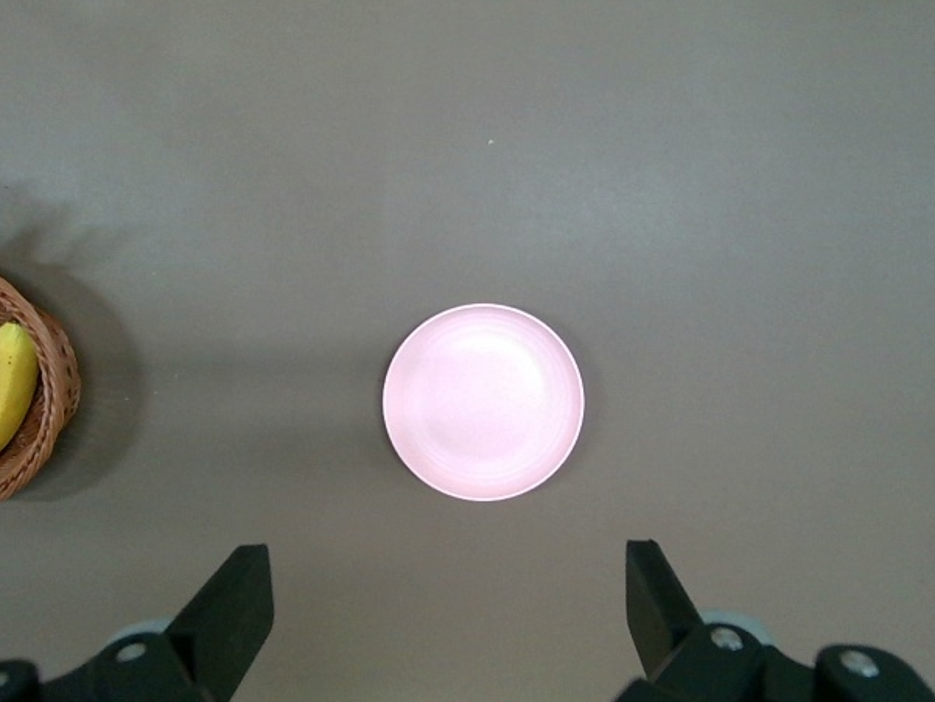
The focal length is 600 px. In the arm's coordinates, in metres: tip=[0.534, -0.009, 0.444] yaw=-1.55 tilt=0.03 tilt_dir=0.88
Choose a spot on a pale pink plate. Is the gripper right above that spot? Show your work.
Pale pink plate: at (483, 402)
Where the gripper would land: (485, 354)
Error right in the picture ≈ -0.004 m
Error up in the picture ≈ -0.049 m
Picture right, in the arm's axes = (cos(yaw), sin(yaw)) = (cos(-1.55), sin(-1.55)) = (0.021, -1.000)
Picture up, in the arm's axes = (-sin(yaw), cos(yaw)) = (1.000, 0.021)
Move = error right × picture right + error up × picture up = -0.004 × (0.021, -1.000) + (-0.049) × (1.000, 0.021) = (-0.049, 0.003) m
New position = tip + move = (0.534, -0.009) + (-0.049, 0.003) = (0.485, -0.006) m
Length of the move = √((-0.049)² + 0.003²) = 0.049 m
Lined up (within 0.02 m)? 0.049 ≥ 0.02, so no
